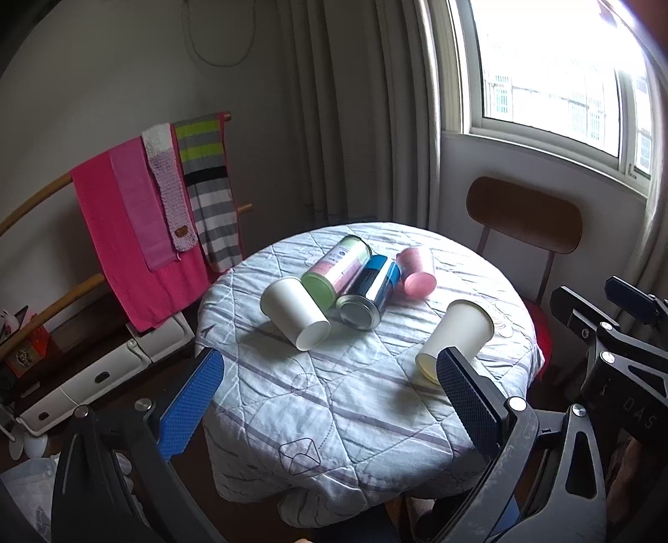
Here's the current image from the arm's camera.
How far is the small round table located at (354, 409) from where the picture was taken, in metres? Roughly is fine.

0.25 metres

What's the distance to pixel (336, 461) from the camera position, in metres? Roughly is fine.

0.21 metres

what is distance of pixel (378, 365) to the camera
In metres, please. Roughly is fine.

0.30 metres

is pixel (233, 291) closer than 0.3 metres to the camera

nope

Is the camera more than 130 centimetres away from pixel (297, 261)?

nope

